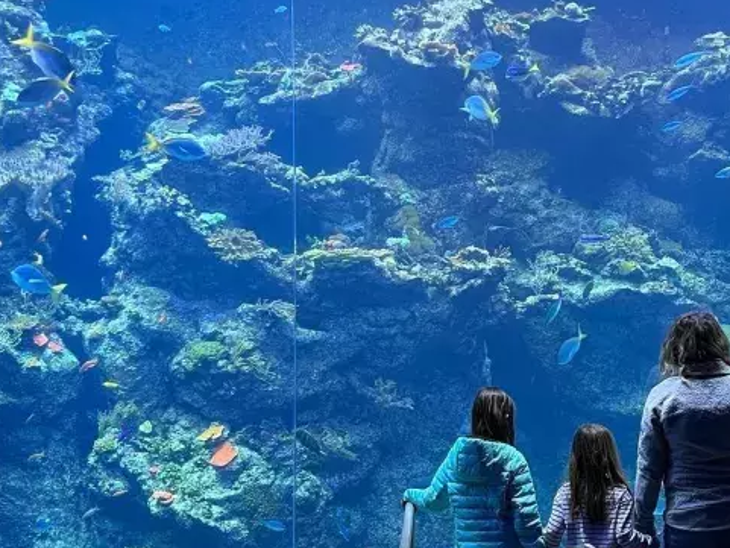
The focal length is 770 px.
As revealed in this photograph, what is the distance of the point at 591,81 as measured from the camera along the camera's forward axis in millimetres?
14197

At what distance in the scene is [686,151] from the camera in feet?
47.3

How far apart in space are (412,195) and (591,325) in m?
3.87

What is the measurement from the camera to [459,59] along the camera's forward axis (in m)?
13.0

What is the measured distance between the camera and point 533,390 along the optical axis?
1386 cm

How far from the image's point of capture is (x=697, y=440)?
7.69 ft

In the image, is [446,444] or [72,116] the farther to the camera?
[72,116]

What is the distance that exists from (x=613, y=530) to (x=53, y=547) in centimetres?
1213

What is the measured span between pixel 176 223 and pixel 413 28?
5.49m

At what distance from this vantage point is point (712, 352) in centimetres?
244

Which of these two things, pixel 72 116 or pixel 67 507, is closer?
pixel 67 507

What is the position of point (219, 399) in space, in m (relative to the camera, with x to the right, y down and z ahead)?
(-2.23, 1.95, 11.96)

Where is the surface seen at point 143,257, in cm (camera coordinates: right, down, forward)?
(-396, -29, 1410)

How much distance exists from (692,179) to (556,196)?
10.3 feet

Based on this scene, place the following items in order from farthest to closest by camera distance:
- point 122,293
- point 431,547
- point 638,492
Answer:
point 122,293 → point 431,547 → point 638,492

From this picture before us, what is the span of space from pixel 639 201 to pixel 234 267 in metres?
7.86

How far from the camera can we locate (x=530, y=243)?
43.4 feet

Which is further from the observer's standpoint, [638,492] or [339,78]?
[339,78]

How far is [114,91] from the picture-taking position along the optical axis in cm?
1940

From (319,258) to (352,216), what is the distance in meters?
1.90

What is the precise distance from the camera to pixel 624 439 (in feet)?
46.2

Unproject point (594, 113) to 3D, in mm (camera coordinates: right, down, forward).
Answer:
(4144, -2894, 13668)

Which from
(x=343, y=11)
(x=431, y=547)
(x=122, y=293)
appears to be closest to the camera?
(x=431, y=547)
